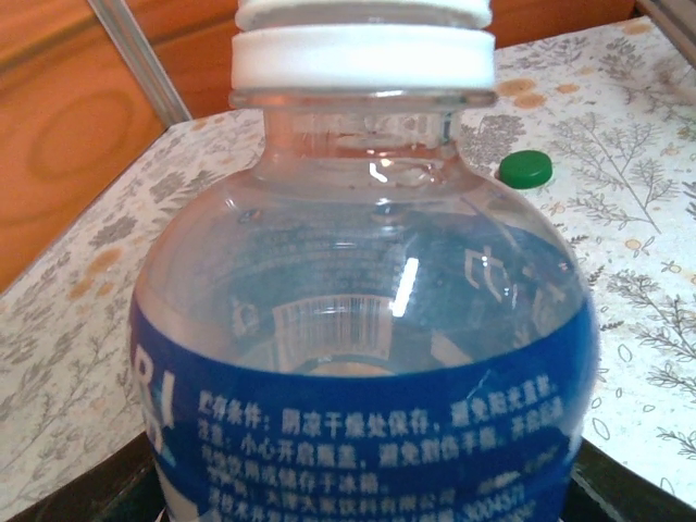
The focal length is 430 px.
How far from the camera would you say the spot at (8,296) is?
468 mm from the camera.
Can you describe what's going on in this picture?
A clear plastic bottle with a white cap and a blue label printed in white Chinese text fills the middle of the view, with dark gripper parts at its lower sides. Behind it is a surface covered in a pale plant-patterned cloth, with a small green item lying on it. Orange panels and a metal-looking strip are visible in the background.
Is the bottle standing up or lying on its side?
Standing upright
Let me know the depth of the green cap at (524,168).
Approximately 335 mm.
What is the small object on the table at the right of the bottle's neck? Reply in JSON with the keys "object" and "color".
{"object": "bottle cap", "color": "green"}
